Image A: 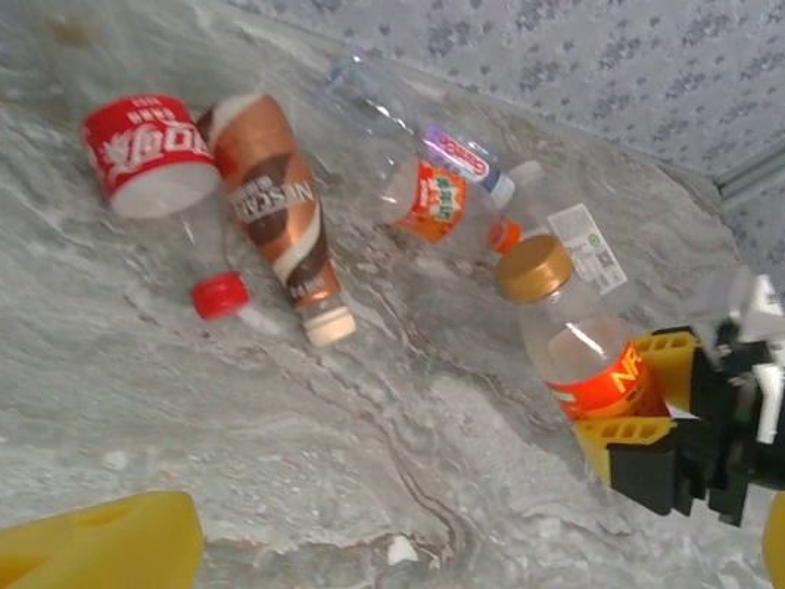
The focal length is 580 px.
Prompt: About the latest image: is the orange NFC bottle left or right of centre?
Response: right

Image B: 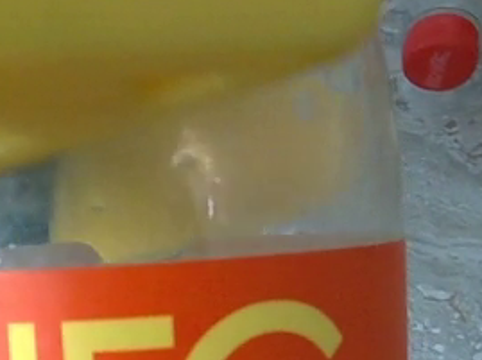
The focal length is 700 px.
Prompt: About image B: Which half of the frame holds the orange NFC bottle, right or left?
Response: left

